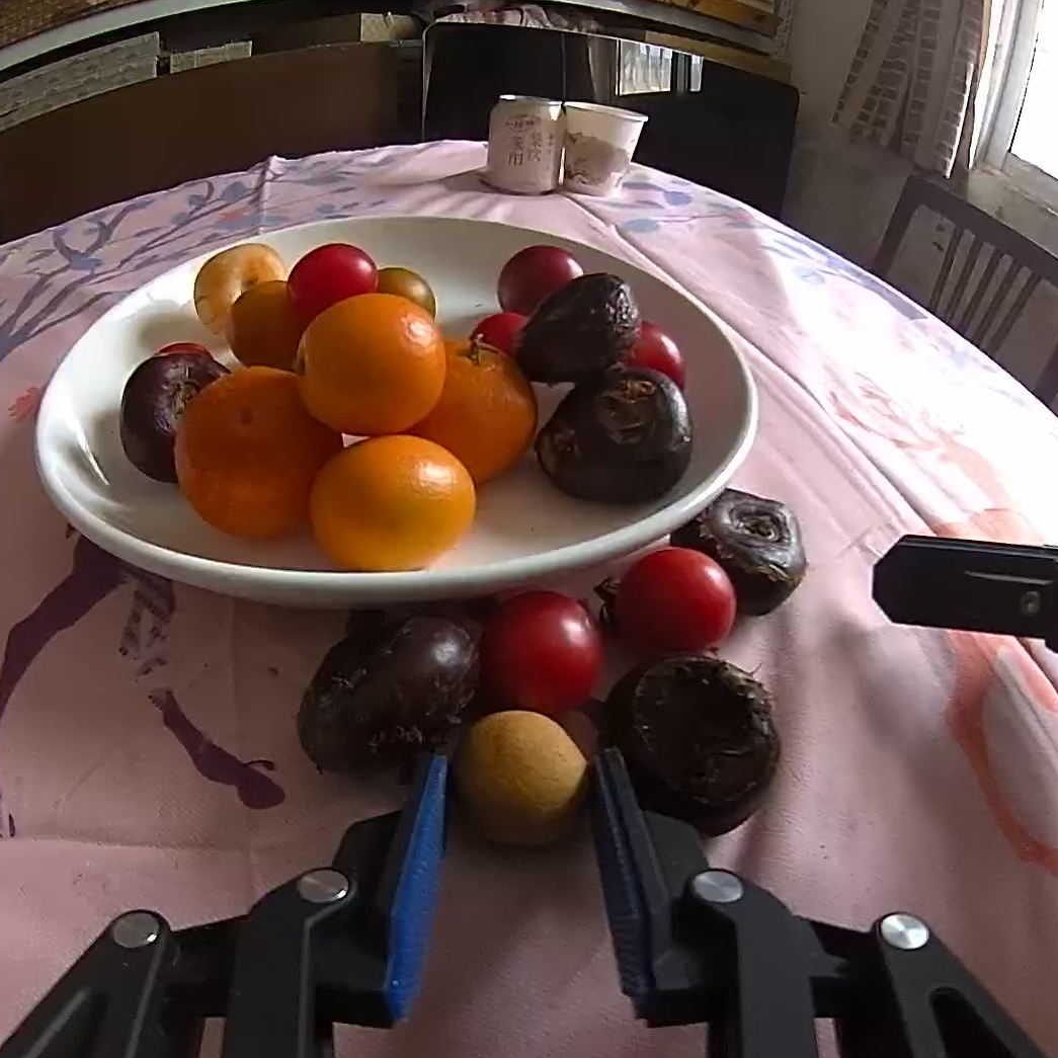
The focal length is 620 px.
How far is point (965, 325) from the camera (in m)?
0.681
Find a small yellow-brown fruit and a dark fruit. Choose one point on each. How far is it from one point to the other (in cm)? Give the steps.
Small yellow-brown fruit: at (517, 765), depth ~ 11.5 cm
Dark fruit: at (692, 729), depth ~ 12.1 cm
Gap across the image ~ 3.5 cm
Depth gap = 12.1 - 11.5 = 0.6 cm
Distance = sqrt(gap across the image**2 + depth gap**2) = sqrt(3.5**2 + 0.6**2) = 3.6 cm
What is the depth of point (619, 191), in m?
0.466
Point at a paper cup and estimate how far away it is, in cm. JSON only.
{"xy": [602, 135], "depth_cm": 41.1}
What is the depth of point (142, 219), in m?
0.390
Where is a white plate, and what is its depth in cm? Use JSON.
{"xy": [529, 533], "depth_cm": 17.4}
